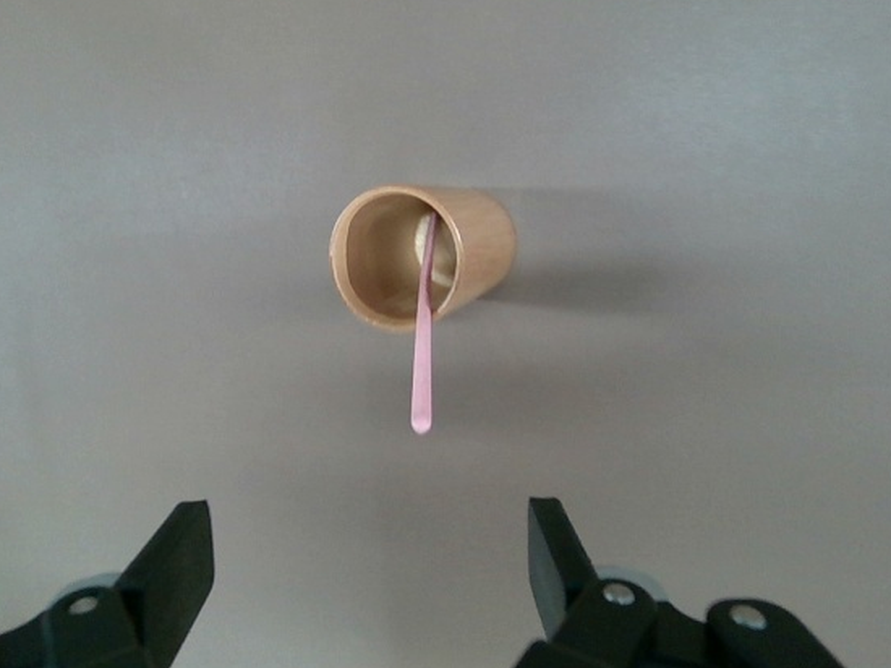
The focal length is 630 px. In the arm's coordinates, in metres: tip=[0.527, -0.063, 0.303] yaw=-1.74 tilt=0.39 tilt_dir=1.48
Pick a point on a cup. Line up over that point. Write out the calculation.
Cup: pixel (379, 234)
Going straight down, the gripper lands at: (556, 315)
Gap right in the image: about -0.105 m
Gap up in the image: about 0.059 m
Image right, in the arm's axes = (cos(yaw), sin(yaw)) = (cos(-1.74), sin(-1.74)) = (-0.168, -0.986)
Image up, in the arm's axes = (-sin(yaw), cos(yaw)) = (0.986, -0.168)
Move = gap right * image right + gap up * image up = -0.105 * (-0.168, -0.986) + 0.059 * (0.986, -0.168) = (0.076, 0.094) m
Target = tip + move = (0.527, -0.063) + (0.076, 0.094) = (0.603, 0.031) m
Length of the move = sqrt(0.076^2 + 0.094^2) = 0.121 m
Lined up already (within 0.02 m)? 0.121 >= 0.02, so no
